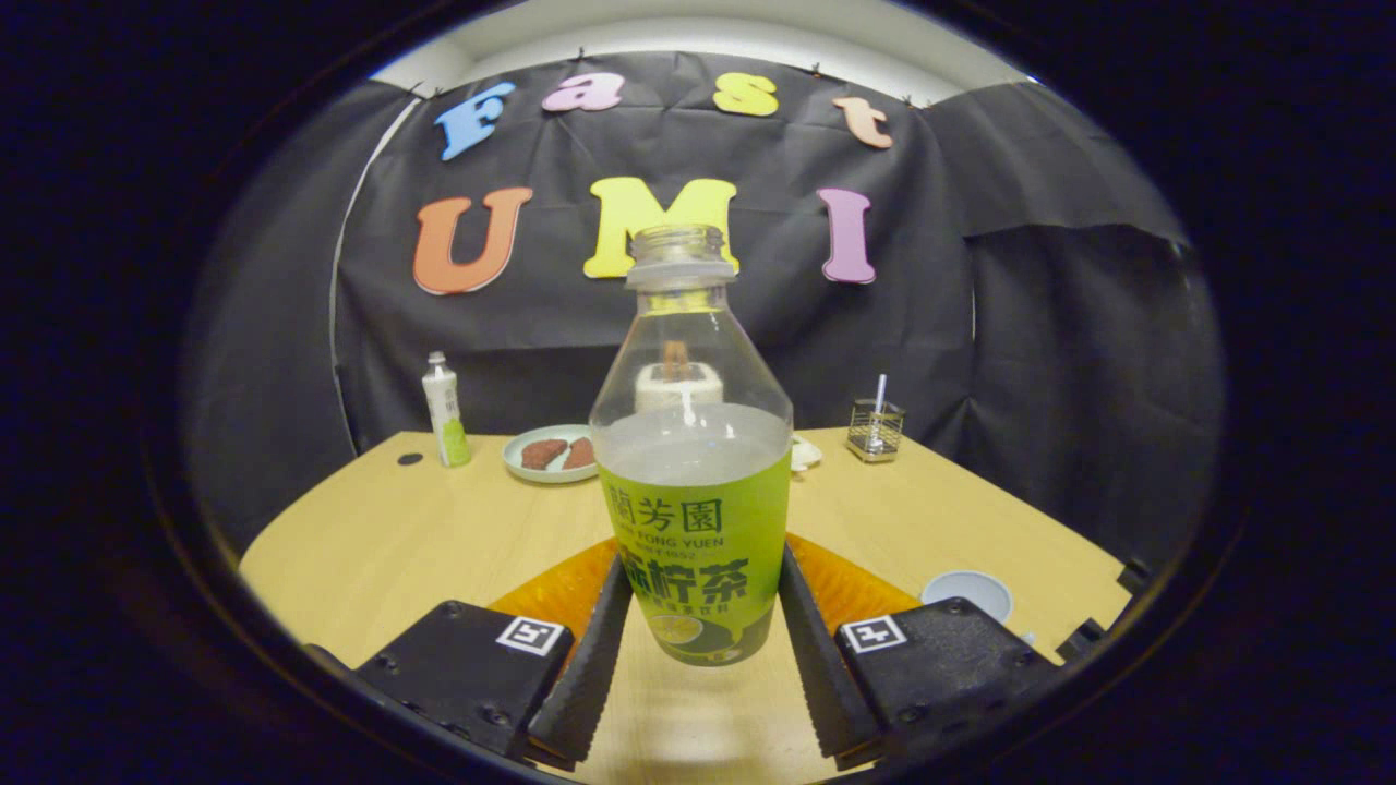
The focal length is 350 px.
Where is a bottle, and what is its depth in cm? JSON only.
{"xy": [690, 412], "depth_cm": 9.4}
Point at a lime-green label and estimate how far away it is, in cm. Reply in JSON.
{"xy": [700, 532], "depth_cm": 9.2}
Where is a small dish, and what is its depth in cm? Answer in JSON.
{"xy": [550, 475], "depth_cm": 44.0}
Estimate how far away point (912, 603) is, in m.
0.076
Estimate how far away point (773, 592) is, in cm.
11.7
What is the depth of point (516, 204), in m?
0.586
